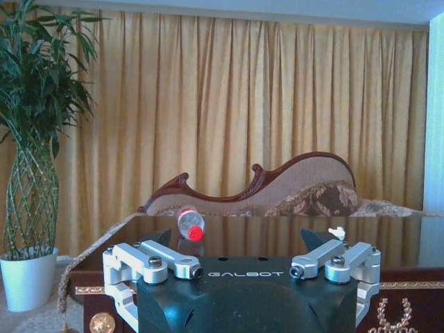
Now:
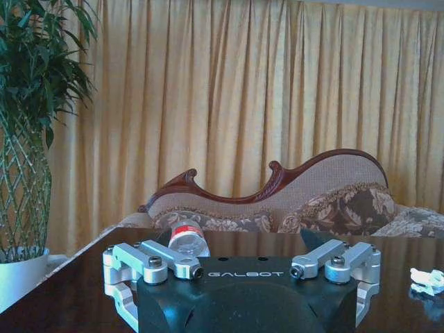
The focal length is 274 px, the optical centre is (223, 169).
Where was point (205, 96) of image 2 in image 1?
[193, 107]
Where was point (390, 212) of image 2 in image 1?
[354, 205]
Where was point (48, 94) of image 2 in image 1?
[57, 110]
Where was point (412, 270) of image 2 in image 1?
[328, 229]
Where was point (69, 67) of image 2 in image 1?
[72, 86]
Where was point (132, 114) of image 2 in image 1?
[128, 124]
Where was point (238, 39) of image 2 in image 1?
[222, 55]
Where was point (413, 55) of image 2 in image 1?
[376, 67]
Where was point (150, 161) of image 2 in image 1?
[146, 167]
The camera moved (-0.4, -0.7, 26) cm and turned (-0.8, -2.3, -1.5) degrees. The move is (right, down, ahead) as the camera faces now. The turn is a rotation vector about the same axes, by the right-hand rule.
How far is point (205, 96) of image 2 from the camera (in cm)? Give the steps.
Match in image 1: (193, 107)
Lens distortion: small
Without the rotation = (193, 107) rotated by (0.8, 2.3, 1.5) degrees = (206, 103)
Shift in y = 103 - 96 = 7 px, too small to triangulate
Estimated depth ≈ 230.0 cm
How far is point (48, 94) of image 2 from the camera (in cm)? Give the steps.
Match in image 1: (57, 110)
Lens distortion: small
Without the rotation = (57, 110) rotated by (0.8, 2.3, 1.5) degrees = (73, 103)
Shift in x = 73 - 48 = 25 px
Pixels from centre = 73 - 223 = -150 px
Depth = (focal length * move right - pixels from centre * move ahead) / shift = (274 * (-0.4) - (-150) * 26) / 25 = (-109.6 - (-3900)) / 25 = 3790.4 / 25 = 151.6 cm
